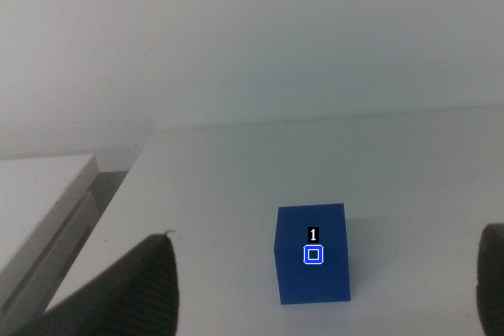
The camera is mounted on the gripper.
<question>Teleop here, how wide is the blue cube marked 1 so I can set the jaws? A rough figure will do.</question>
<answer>5 cm</answer>
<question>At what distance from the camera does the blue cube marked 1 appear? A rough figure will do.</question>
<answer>34 cm</answer>
